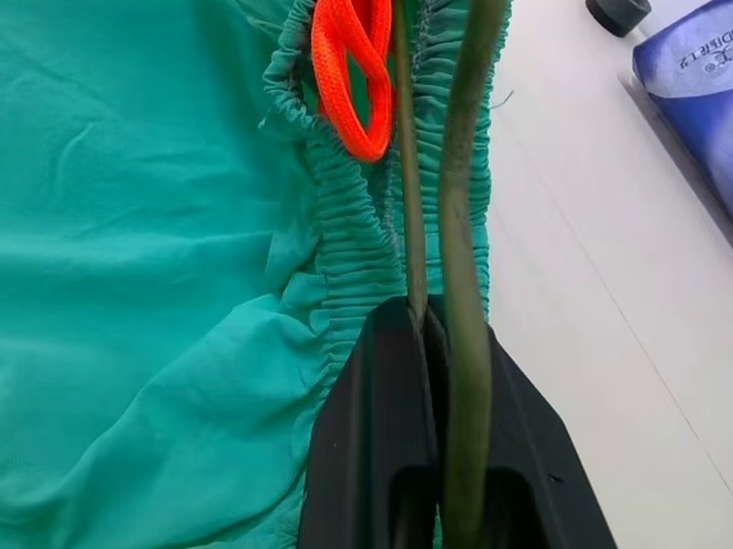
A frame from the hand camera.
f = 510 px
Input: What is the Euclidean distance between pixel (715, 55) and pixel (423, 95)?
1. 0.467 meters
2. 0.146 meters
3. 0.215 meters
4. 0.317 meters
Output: 1.
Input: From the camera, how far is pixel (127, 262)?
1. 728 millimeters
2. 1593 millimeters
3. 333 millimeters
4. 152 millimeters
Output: 4.
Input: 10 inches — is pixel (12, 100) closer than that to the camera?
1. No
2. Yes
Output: 2.
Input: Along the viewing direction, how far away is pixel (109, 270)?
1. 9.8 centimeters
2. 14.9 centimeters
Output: 2.
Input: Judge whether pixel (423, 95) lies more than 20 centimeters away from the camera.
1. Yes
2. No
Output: 2.
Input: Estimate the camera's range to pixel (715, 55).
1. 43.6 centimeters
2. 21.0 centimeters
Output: 1.
